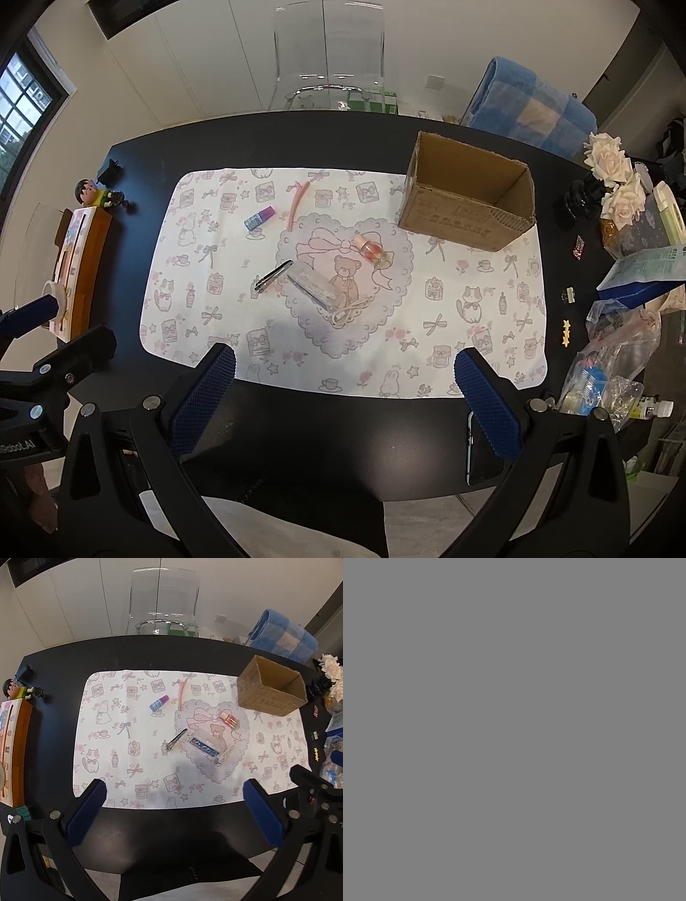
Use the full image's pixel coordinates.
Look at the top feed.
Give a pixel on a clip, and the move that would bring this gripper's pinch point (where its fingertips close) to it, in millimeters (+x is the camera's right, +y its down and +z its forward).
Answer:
(275,275), offset (-115, -53, 303)

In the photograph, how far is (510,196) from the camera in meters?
0.38

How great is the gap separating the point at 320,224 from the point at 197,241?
240 mm

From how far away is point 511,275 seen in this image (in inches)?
17.24

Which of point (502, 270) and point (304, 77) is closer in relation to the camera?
point (502, 270)

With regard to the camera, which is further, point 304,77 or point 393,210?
point 304,77

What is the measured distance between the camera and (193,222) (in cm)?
44.9

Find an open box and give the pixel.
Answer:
[468,193]

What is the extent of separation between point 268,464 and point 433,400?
32.1 cm

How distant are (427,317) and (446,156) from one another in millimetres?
267

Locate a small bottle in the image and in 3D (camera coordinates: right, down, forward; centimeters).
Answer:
(372, 250), at (4.7, -5.8, 42.6)

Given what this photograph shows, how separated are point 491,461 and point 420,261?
0.42m

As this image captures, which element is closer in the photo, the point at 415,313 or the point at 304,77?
the point at 415,313

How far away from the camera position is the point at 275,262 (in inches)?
17.26

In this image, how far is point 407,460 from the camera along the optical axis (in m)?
0.39

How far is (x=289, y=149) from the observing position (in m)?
0.47

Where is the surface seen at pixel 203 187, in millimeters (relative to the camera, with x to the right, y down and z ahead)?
(-285, -201, 458)

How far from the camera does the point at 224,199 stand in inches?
17.86

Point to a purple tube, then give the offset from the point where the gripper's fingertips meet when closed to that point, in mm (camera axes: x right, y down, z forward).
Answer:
(258, 218), offset (-148, -155, 303)

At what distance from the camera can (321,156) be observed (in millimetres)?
464

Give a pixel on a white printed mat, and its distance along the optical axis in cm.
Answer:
(206, 241), 44.4 cm

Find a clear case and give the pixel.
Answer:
[313,288]

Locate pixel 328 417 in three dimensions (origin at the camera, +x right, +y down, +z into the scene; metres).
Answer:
(-0.024, 0.217, 0.402)
